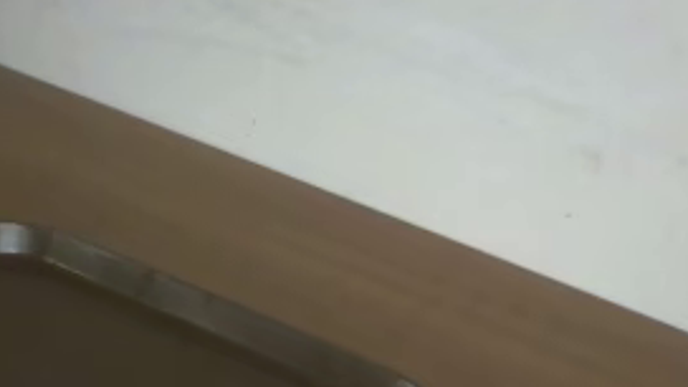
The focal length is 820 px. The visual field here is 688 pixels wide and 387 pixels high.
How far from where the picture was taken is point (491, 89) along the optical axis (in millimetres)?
613

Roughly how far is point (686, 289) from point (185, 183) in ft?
1.249

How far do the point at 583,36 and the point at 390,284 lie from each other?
0.215 metres

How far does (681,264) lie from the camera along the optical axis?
0.587 meters

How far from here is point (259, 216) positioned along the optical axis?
61.3 centimetres

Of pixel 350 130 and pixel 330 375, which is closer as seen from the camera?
pixel 330 375

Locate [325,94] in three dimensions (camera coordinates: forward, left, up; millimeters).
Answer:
(668, 15, 77)

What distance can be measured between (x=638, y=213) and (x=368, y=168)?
209 millimetres

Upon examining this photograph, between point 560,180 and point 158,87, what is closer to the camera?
point 560,180

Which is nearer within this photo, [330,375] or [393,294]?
[330,375]

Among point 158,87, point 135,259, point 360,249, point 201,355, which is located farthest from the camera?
point 158,87

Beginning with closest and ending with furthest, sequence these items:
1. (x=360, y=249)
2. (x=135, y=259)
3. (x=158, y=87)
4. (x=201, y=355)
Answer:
1. (x=201, y=355)
2. (x=135, y=259)
3. (x=360, y=249)
4. (x=158, y=87)

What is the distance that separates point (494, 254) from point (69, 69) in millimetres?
423

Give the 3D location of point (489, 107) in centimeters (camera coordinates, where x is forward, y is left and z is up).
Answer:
(61.7, -10.7, 6.2)

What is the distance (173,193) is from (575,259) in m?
0.306

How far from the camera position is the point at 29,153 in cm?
62.5

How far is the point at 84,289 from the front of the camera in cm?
46.7

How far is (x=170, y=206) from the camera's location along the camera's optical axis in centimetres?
59.7

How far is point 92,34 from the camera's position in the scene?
0.745 m

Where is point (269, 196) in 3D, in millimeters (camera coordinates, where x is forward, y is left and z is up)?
(651, 59, -3)

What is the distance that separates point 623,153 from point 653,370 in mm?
153

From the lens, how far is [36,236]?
49.4 centimetres

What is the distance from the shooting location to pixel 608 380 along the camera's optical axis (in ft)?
1.664
